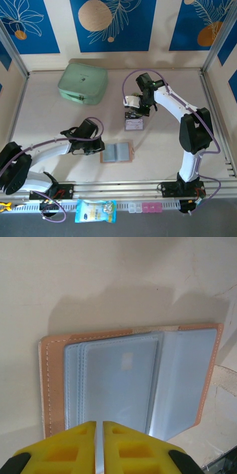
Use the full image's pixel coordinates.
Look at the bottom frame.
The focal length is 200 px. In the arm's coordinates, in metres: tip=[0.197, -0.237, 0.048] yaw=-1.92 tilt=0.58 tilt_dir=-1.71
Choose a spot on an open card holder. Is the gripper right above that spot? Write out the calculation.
Open card holder: pixel (56, 383)
Going straight down, the gripper lands at: (78, 408)
Offset right in the picture ≈ -0.010 m
Offset up in the picture ≈ 0.016 m
Picture right, in the arm's axes = (cos(yaw), sin(yaw)) = (cos(-1.92), sin(-1.92)) = (-0.342, -0.940)
Picture up, in the arm's axes = (-sin(yaw), cos(yaw)) = (0.940, -0.342)
Move = offset right × picture right + offset up × picture up = -0.010 × (-0.342, -0.940) + 0.016 × (0.940, -0.342) = (0.018, 0.004) m
Target = tip + move = (0.197, -0.237) + (0.018, 0.004) = (0.215, -0.233) m
Distance to move = √(0.018² + 0.004²) = 0.018 m
Lined up (within 0.02 m)? 0.018 < 0.02, so yes
